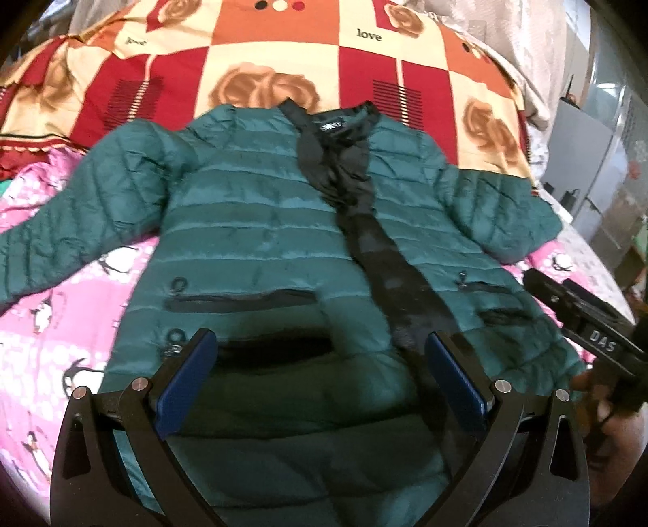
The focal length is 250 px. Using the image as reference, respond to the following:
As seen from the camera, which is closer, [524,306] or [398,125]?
[524,306]

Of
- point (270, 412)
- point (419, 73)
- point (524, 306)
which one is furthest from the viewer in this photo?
point (419, 73)

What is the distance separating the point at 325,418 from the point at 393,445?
0.04 metres

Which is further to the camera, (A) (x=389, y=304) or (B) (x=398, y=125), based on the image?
(B) (x=398, y=125)

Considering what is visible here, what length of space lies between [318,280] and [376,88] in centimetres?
43.4

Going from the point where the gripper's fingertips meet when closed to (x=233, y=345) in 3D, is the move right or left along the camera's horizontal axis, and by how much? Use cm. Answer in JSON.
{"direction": "left", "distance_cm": 5.4}

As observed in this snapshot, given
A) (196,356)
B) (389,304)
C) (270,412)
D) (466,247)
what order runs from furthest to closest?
(466,247)
(389,304)
(270,412)
(196,356)

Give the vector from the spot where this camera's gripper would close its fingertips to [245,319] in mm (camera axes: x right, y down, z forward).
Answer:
(-51, 1, 29)

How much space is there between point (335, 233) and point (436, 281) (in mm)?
114

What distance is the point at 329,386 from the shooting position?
12.8 cm

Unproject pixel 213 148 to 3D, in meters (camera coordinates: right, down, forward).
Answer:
(-0.146, -0.157, 0.288)

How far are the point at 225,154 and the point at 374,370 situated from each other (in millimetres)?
306

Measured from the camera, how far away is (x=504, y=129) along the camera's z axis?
0.44 metres

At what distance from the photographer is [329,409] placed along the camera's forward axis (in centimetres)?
11.9

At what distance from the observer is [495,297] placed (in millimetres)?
234

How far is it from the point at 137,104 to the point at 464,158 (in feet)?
2.30

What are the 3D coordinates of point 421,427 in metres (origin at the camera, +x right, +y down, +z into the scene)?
(0.058, 0.093, 0.114)

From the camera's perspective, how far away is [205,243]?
0.686 ft

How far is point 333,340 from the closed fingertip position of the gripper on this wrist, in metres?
0.03

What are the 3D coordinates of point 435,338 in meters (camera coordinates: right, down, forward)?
(0.050, 0.032, 0.098)

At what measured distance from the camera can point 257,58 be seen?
1.133 feet

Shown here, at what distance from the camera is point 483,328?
18.8cm

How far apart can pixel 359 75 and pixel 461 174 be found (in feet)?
0.92

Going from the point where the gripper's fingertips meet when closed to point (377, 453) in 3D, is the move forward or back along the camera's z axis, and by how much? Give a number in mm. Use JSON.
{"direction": "back", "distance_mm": 28}

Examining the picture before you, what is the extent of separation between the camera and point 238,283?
0.18 metres

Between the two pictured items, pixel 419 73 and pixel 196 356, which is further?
pixel 419 73

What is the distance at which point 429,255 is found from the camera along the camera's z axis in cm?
26.3
